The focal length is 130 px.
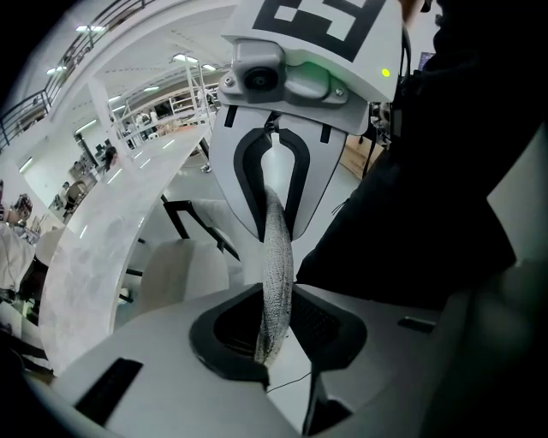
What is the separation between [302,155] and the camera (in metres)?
0.084

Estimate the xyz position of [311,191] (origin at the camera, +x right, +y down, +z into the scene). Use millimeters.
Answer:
(28, -22, 93)

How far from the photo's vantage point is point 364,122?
65mm

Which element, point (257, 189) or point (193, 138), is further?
point (193, 138)

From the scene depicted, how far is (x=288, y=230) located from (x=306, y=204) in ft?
0.088

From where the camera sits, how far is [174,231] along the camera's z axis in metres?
1.080

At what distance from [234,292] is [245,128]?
11.6cm

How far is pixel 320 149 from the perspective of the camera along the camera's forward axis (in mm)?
80

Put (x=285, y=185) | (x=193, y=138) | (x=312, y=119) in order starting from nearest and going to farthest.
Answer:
(x=312, y=119) < (x=193, y=138) < (x=285, y=185)

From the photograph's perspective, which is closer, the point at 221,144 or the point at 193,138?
the point at 221,144

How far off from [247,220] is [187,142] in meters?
0.595

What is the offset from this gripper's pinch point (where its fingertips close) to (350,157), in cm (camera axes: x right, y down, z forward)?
(104.1, -91.6, 139.0)

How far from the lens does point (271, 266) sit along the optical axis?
0.098m

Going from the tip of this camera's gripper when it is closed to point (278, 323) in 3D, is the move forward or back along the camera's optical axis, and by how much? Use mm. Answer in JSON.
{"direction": "back", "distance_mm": 29}

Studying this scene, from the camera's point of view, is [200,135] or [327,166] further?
[200,135]

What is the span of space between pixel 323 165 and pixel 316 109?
0.038m

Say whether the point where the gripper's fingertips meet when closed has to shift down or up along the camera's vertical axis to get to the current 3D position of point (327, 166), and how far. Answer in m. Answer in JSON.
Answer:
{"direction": "up", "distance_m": 0.092}

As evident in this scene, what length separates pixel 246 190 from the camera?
0.313 ft

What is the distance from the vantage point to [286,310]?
0.280ft

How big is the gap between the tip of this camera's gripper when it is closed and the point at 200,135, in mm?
682

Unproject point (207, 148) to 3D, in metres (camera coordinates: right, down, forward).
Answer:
(-0.413, -0.459, 0.698)

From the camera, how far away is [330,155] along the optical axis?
8.0 cm

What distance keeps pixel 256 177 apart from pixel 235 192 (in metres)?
0.023

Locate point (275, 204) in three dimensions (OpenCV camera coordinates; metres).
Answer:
(0.002, -0.014, 0.109)

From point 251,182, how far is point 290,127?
4.9cm

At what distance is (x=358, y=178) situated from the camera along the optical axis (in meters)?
1.493

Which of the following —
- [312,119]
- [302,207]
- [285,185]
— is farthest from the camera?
[285,185]
